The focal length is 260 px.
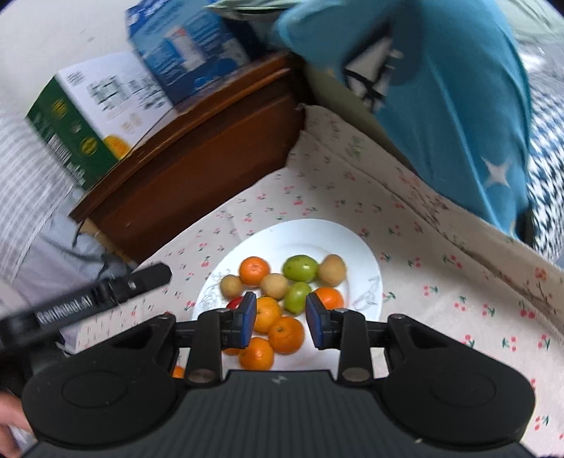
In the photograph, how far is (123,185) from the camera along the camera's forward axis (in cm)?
38.7

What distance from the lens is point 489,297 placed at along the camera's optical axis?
15.2cm

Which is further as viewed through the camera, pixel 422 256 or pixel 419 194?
pixel 422 256

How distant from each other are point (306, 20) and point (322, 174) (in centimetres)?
20.4

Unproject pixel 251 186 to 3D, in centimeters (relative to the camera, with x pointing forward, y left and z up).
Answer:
(44.6, 4.6, 8.6)

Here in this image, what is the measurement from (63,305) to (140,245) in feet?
1.319

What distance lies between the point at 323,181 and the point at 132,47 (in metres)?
0.580

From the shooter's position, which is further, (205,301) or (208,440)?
(205,301)

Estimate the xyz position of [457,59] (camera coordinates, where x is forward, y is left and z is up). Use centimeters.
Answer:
(8.2, -8.7, 8.6)

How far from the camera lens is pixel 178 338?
8.6cm

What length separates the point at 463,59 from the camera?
0.263ft

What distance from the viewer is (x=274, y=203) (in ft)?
1.231

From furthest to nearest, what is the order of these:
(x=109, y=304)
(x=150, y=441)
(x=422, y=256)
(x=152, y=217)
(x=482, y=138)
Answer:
1. (x=152, y=217)
2. (x=422, y=256)
3. (x=109, y=304)
4. (x=482, y=138)
5. (x=150, y=441)

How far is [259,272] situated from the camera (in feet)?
0.875

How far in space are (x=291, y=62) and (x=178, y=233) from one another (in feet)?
1.182

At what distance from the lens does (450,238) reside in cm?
17.3

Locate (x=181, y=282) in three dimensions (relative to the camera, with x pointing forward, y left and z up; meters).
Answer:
(0.354, 0.138, -0.066)

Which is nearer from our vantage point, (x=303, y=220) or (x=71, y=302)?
(x=71, y=302)

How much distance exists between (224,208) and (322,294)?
263 mm

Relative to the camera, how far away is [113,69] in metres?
0.367

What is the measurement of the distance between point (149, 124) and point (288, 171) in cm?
31.4

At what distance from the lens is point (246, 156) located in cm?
40.9

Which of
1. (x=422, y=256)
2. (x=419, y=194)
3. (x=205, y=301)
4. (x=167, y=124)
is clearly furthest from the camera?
(x=167, y=124)
